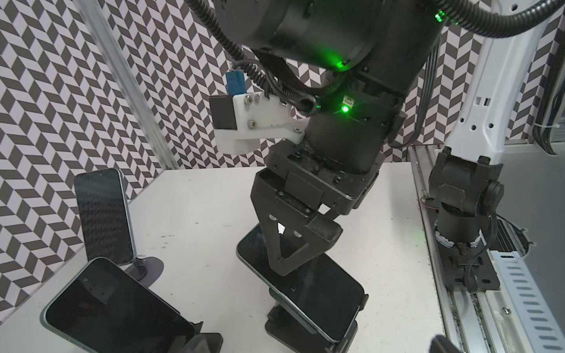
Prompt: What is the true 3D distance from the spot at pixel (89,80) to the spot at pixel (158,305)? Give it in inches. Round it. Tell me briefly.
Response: The spot at pixel (89,80) and the spot at pixel (158,305) are 23 inches apart.

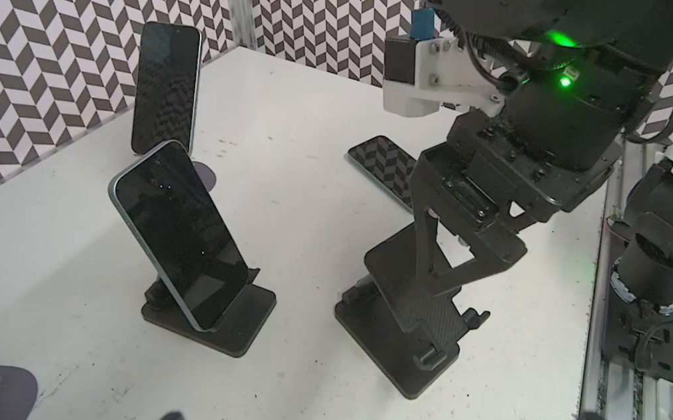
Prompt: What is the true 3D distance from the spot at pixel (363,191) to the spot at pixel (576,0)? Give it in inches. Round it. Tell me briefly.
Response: The spot at pixel (363,191) and the spot at pixel (576,0) are 18 inches apart.

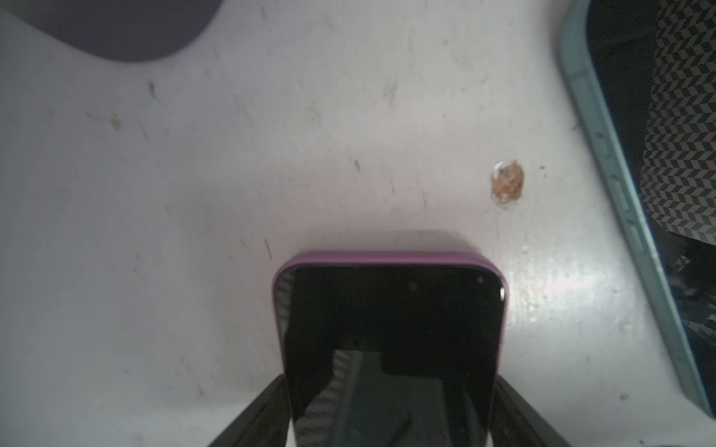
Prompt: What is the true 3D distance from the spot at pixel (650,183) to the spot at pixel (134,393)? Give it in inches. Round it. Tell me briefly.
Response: The spot at pixel (650,183) and the spot at pixel (134,393) are 8 inches apart.

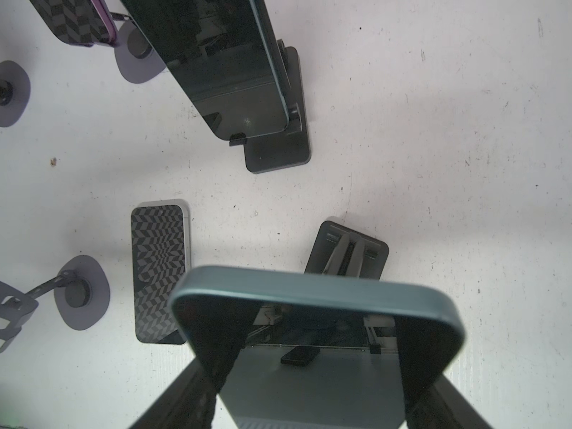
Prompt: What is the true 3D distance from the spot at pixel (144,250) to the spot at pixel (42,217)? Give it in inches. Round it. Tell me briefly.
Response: The spot at pixel (144,250) and the spot at pixel (42,217) are 7 inches apart.

